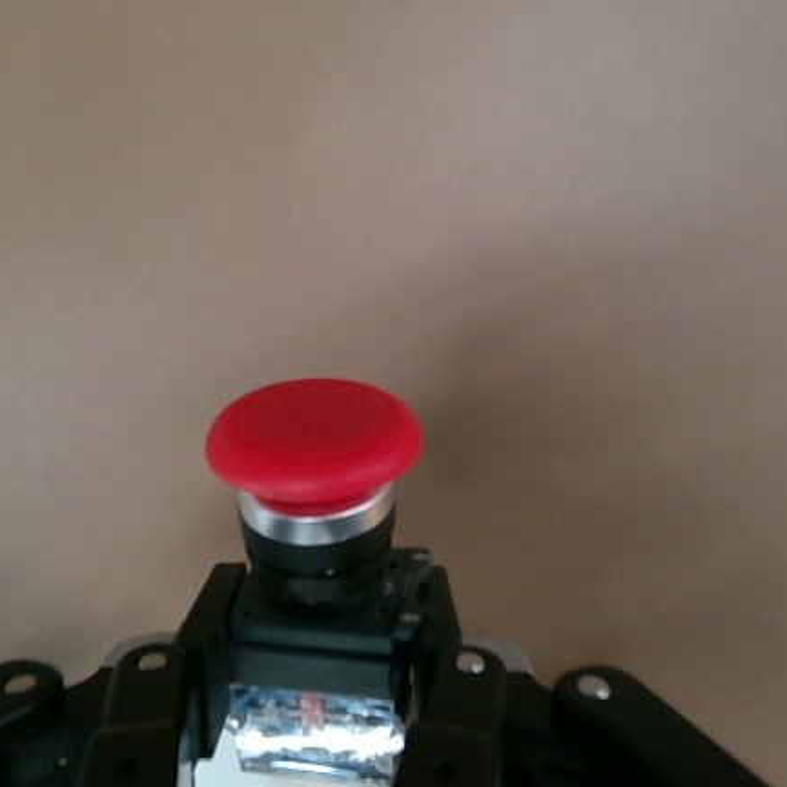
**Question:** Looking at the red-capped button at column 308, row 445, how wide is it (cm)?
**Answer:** 3.9 centimetres or so.

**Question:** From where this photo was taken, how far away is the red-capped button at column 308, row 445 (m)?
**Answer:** About 0.125 metres from the camera.

